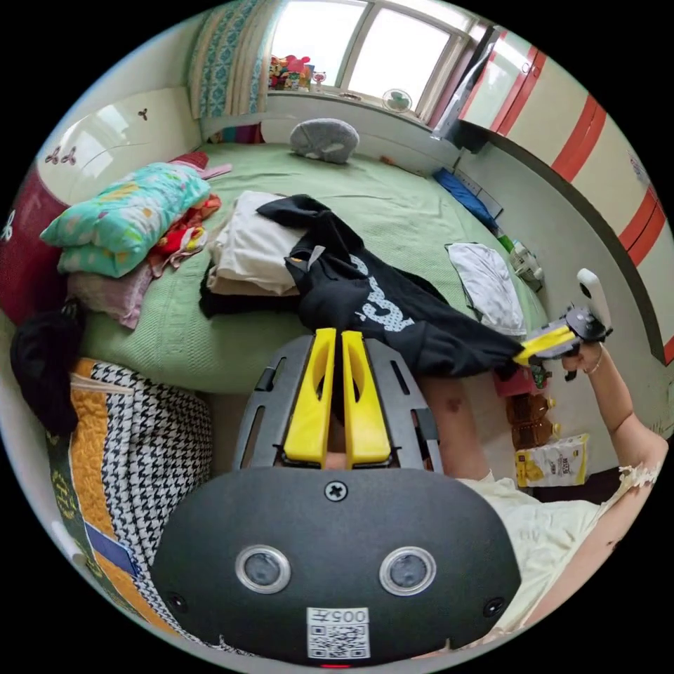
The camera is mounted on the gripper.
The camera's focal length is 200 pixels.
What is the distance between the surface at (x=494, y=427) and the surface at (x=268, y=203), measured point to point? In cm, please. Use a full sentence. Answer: A straight line from the surface at (x=494, y=427) to the surface at (x=268, y=203) would be 160.7 centimetres long.
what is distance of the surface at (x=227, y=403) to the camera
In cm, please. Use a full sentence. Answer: As far as I can tell, the surface at (x=227, y=403) is 74.2 centimetres from the camera.
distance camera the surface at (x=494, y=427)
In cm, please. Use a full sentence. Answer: The z-distance from the camera to the surface at (x=494, y=427) is 99.5 centimetres.
